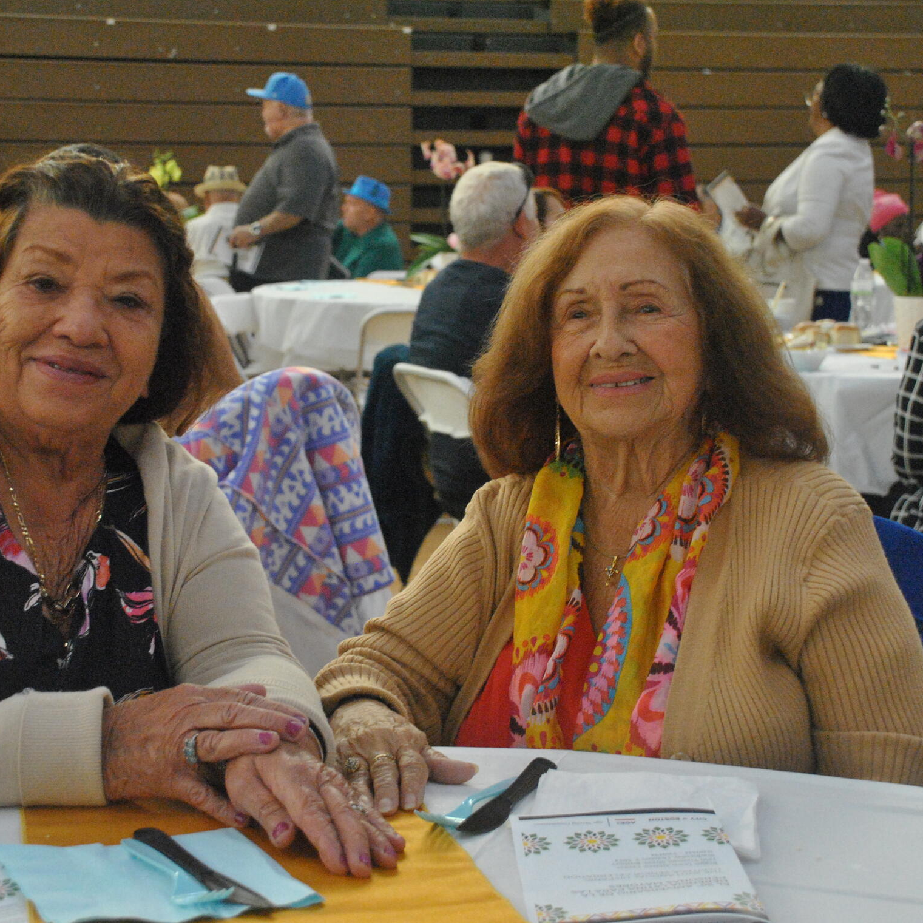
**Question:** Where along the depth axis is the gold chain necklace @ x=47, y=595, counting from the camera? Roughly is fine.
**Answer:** 1.7 m

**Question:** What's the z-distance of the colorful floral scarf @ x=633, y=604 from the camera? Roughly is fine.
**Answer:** 1.8 m

